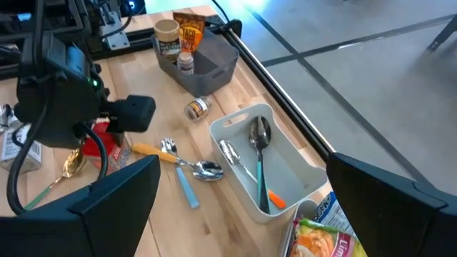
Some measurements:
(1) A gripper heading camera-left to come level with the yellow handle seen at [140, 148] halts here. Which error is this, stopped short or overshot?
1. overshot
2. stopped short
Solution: 2.
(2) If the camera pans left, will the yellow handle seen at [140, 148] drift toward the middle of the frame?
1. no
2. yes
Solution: 2.
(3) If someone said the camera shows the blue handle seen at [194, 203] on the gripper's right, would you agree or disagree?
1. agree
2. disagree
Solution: 2.
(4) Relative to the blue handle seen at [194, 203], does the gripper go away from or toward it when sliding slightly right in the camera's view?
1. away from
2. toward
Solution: 1.
